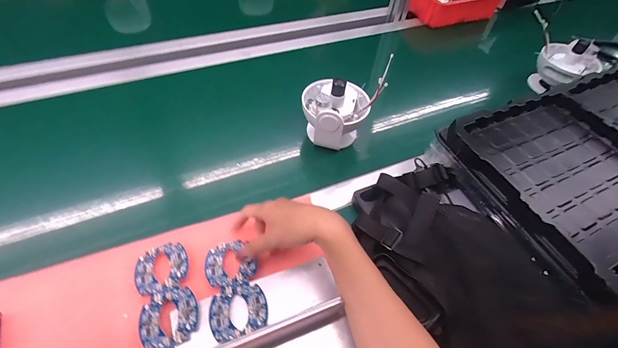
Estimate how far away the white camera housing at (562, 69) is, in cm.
70.8
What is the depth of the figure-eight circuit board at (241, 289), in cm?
38.5
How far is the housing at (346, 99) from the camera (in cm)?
54.5
